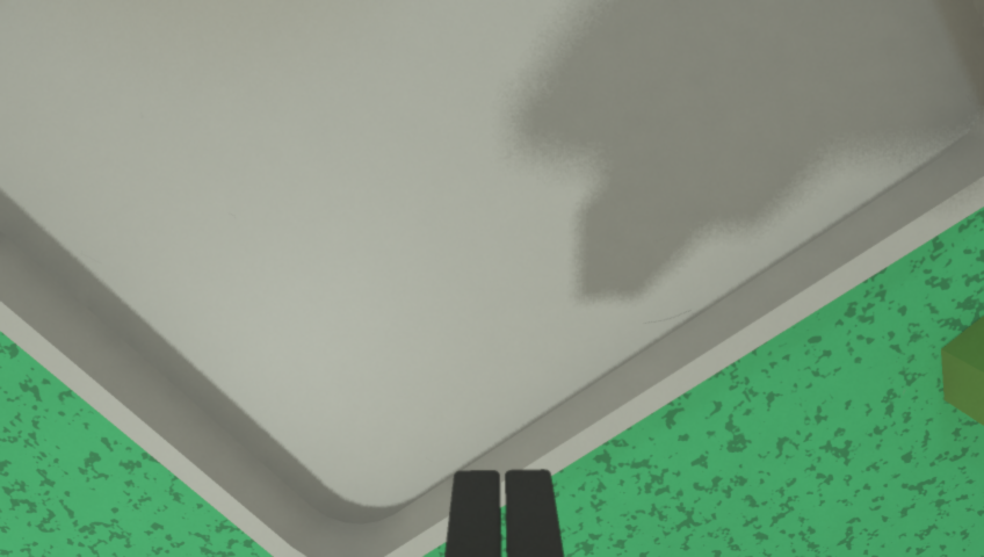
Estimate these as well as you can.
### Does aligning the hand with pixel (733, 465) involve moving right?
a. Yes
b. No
a. Yes

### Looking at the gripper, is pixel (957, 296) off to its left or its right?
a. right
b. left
a. right

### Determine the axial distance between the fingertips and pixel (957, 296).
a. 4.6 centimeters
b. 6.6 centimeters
b. 6.6 centimeters

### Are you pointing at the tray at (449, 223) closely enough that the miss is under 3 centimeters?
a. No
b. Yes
a. No

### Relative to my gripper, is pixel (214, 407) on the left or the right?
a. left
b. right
a. left

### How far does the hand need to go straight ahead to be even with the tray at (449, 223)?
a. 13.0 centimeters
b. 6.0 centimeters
b. 6.0 centimeters

